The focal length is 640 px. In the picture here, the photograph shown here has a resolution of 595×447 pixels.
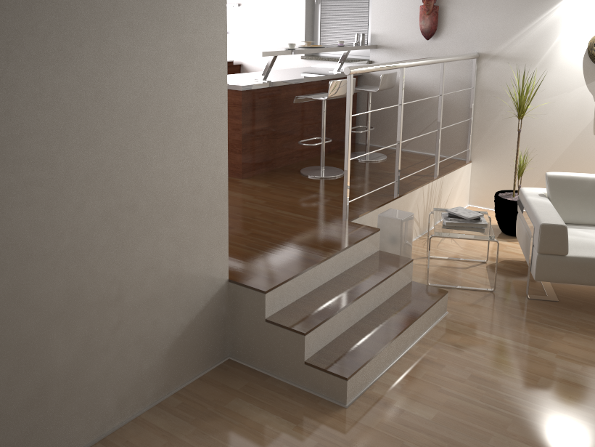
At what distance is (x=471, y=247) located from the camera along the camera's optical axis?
5183 mm

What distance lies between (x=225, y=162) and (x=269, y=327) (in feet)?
2.86

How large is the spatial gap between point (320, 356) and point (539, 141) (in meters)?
3.47

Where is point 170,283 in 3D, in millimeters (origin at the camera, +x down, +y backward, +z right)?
(279, -3090, -601)

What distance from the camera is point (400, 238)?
4369 millimetres

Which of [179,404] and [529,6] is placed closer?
[179,404]

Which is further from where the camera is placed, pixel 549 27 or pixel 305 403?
pixel 549 27

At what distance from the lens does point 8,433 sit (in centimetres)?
256

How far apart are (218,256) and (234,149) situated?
2.14 metres

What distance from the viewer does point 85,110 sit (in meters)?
2.49

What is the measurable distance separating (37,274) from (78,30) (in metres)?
0.94

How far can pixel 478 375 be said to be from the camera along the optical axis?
3431 mm

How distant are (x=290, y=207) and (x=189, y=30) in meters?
2.01

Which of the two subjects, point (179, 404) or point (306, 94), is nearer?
point (179, 404)

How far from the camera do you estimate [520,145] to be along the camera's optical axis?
5.80 m

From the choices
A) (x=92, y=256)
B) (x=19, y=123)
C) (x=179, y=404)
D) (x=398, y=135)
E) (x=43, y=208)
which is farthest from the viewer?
(x=398, y=135)

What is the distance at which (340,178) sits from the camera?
5431mm

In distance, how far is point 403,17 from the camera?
20.1 ft

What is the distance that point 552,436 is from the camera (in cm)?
297

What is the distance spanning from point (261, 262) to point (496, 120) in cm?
325

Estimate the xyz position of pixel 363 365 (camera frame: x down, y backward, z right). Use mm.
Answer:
(693, -3239, 326)

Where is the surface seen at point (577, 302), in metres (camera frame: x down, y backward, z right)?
(0.52, -4.25, 1.85)

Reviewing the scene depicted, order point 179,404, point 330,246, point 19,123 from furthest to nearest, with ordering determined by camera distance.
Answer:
point 330,246
point 179,404
point 19,123
